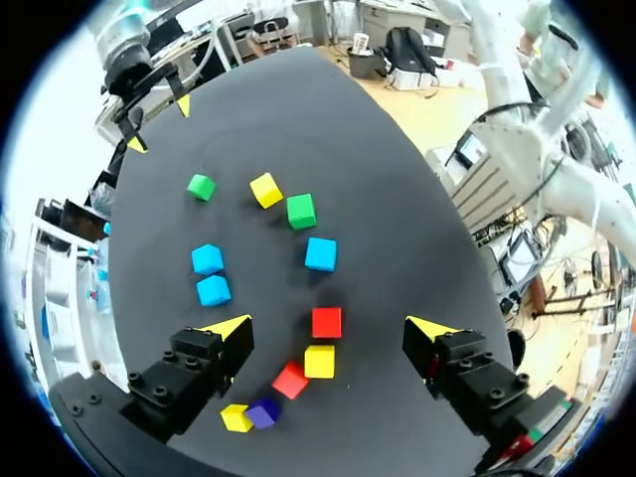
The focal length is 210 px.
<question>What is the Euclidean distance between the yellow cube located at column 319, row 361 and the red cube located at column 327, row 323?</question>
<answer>4.3 centimeters or so.</answer>
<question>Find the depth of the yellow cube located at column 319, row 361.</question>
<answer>Its depth is about 19.3 centimeters.</answer>
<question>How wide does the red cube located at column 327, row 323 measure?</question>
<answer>Close to 3.1 centimeters.</answer>
